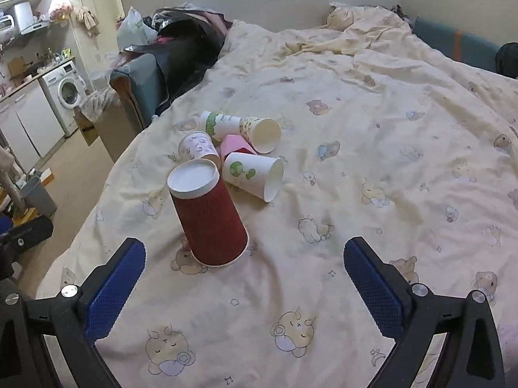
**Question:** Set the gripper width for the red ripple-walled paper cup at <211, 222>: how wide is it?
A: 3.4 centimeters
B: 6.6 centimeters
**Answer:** B: 6.6 centimeters

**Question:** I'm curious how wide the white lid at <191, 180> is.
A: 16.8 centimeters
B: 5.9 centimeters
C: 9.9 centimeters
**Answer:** B: 5.9 centimeters

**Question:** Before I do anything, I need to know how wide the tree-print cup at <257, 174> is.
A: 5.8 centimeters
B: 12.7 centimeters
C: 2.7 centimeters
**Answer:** A: 5.8 centimeters

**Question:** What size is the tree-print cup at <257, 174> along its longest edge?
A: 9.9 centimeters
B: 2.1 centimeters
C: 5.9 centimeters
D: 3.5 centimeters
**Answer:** A: 9.9 centimeters

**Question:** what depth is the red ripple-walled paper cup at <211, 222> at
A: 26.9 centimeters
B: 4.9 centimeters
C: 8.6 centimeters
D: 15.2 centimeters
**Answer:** A: 26.9 centimeters

